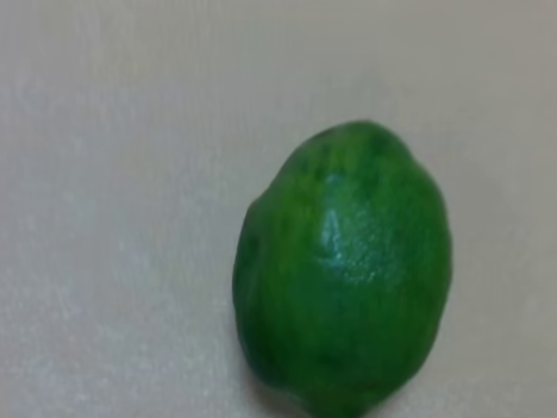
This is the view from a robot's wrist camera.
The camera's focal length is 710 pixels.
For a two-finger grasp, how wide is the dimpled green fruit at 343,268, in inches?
approximately 2.5 in
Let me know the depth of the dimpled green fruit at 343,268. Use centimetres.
approximately 18.3 cm
